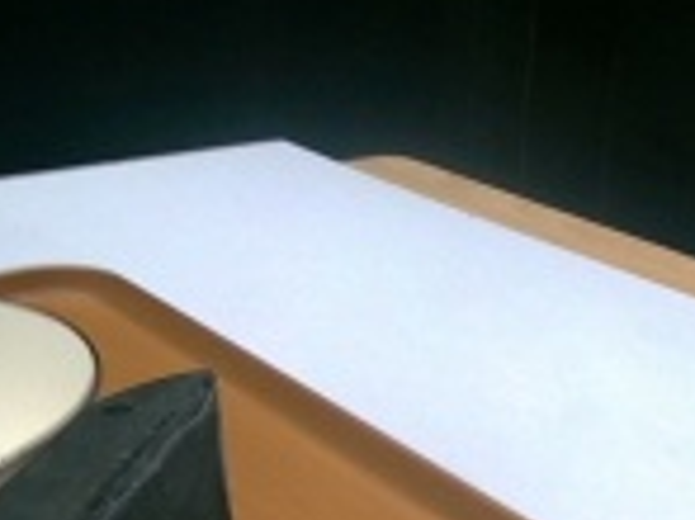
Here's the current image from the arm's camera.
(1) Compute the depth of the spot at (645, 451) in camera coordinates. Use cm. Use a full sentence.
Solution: The z-distance from the camera to the spot at (645, 451) is 35.1 cm.
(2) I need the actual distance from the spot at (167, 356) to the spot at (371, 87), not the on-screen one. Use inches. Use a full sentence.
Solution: The spot at (371, 87) lies at a distance from the spot at (167, 356) of about 43.3 in.
